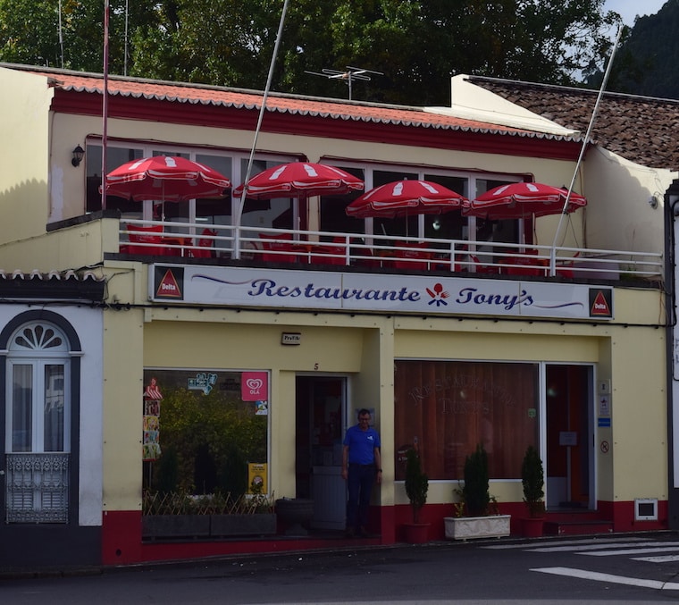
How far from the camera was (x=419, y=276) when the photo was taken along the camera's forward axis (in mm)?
20641

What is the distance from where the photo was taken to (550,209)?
2300cm

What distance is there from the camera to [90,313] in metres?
18.3

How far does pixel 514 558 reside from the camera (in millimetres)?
17656

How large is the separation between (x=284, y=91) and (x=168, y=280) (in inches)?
700

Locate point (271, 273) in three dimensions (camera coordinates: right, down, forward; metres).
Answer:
(-0.98, -0.42, 19.53)

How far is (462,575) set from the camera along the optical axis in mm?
15734

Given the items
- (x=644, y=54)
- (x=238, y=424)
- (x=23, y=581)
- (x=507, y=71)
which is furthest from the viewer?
(x=644, y=54)

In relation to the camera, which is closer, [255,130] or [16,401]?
[16,401]

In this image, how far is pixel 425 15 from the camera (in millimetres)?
36906

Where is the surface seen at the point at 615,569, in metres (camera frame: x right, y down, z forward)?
(3.21, 3.12, 15.94)

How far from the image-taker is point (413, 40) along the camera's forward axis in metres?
35.5

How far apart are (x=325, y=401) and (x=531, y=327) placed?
11.4 ft

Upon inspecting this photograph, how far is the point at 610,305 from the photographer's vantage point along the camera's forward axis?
874 inches

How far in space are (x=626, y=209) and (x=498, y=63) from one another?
45.8ft

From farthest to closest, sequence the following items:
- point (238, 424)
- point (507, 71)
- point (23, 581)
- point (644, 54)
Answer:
point (644, 54) → point (507, 71) → point (238, 424) → point (23, 581)

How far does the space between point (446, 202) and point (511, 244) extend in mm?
1343

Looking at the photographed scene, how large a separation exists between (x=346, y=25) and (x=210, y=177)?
16.1 metres

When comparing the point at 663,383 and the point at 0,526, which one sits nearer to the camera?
the point at 0,526

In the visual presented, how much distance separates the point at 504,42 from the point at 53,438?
22532mm

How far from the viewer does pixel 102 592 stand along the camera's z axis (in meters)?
15.2

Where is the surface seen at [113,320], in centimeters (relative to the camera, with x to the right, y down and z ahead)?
(-306, 24, 1844)

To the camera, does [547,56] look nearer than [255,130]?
No
